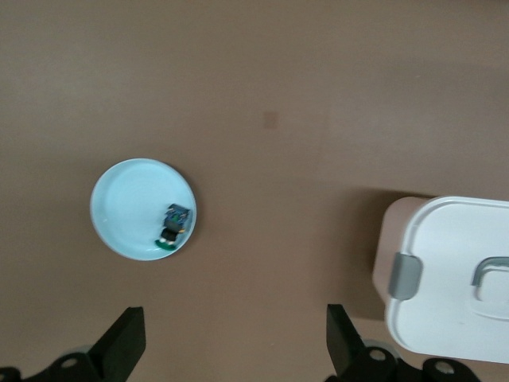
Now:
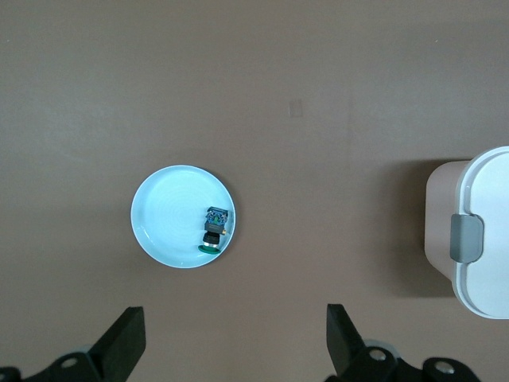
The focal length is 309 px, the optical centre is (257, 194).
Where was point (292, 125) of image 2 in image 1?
[264, 136]
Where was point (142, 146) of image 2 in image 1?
[112, 134]
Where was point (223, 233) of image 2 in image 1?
[181, 231]
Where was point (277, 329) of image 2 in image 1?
[222, 329]
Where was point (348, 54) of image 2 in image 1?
[330, 74]
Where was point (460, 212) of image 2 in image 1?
[403, 251]
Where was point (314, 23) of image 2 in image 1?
[301, 37]
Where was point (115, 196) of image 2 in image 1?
[78, 179]
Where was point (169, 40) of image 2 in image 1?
[153, 30]
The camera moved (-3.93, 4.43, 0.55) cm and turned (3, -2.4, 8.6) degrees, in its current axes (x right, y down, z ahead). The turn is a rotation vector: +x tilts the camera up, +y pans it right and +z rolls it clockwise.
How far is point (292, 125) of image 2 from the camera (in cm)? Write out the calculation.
Same point in image 1: (264, 136)
Lens distortion: small
Without the rotation = (264, 136) rotated by (-3, 2.4, -8.6) degrees = (269, 151)
Parallax in y = 151 - 125 = 26 px
Pixels from centre = 151 - 194 = -43 px
Depth = (focal length * move down - pixels from centre * move ahead) / parallax = (309 * 4.43 - (-43) * 0.55) / 26 = (1368.87 - (-23.65)) / 26 = 1392.52 / 26 = 53.6 cm
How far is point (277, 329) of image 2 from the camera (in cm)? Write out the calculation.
Same point in image 1: (222, 329)
Lens distortion: small
Without the rotation = (222, 329) rotated by (-3, 2.4, -8.6) degrees = (257, 351)
Parallax in y = 351 - 329 = 22 px
Pixels from centre = 351 - 194 = 157 px
Depth = (focal length * move down - pixels from centre * move ahead) / parallax = (309 * 4.43 - 157 * 0.55) / 22 = (1368.87 - 86.35) / 22 = 1282.52 / 22 = 58.3 cm
